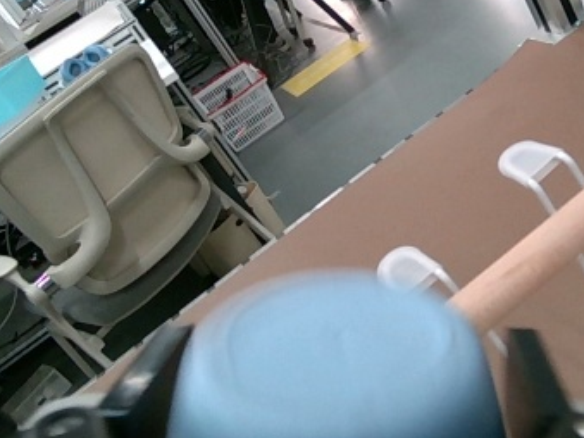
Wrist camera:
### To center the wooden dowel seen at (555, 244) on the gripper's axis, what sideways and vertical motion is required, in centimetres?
5.6 cm right / 2.6 cm up

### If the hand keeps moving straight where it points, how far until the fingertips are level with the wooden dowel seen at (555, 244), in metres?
0.025 m

